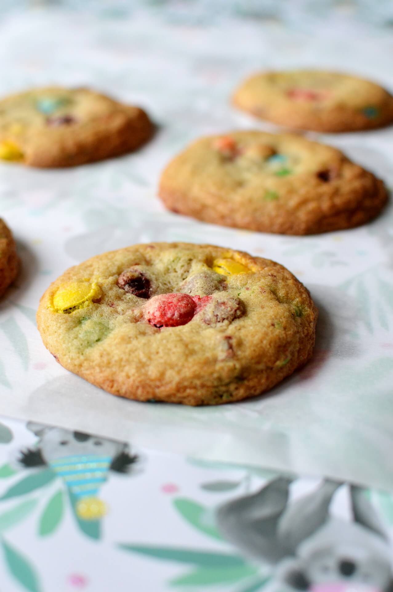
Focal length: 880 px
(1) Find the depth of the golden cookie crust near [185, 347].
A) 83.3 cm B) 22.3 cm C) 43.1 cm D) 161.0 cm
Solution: B
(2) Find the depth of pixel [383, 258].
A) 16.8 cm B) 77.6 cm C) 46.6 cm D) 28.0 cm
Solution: D
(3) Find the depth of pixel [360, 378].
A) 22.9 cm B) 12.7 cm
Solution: A
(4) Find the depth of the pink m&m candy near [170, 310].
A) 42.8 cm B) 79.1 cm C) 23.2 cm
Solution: C
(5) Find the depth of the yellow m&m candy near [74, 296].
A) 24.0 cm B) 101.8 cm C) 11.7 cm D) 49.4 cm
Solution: A
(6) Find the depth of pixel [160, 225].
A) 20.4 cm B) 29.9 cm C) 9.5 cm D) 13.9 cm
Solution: B
